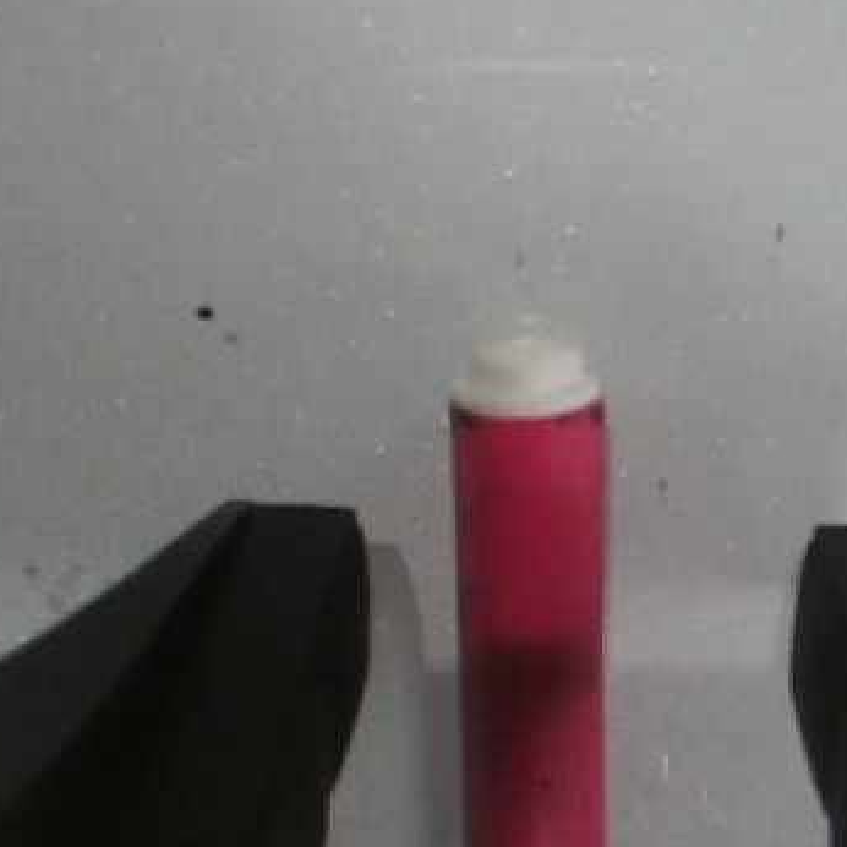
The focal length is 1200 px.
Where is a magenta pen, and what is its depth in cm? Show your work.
Position in the image: (527, 410)
Opposite edges: (461, 652), (603, 652)
Size in the image = 603 - 461 = 142 px
Physical size ≈ 1.6 cm
Distance from the camera = focal length * physical size / size in the image = 1200 * 1.6 / 142 = 13.5 cm
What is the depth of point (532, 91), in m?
0.136
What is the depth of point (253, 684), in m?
0.089
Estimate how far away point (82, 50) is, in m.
0.136
